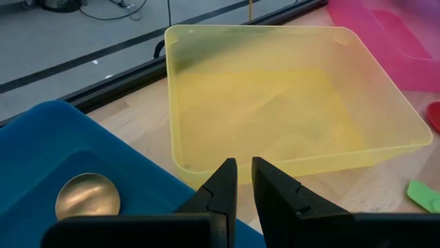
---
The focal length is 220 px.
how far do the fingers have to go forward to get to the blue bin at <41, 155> 8.4 cm
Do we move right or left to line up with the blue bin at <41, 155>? left
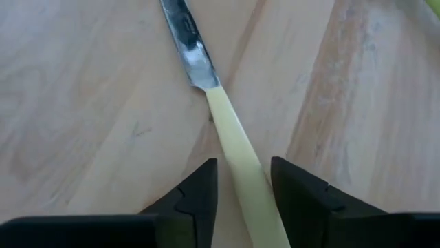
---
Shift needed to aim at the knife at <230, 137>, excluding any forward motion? 0.5 cm left and 0.9 cm up
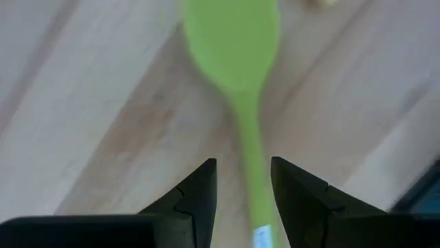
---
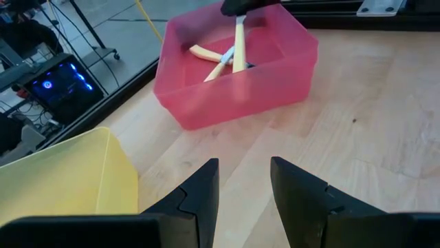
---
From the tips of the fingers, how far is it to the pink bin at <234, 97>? 15.0 cm
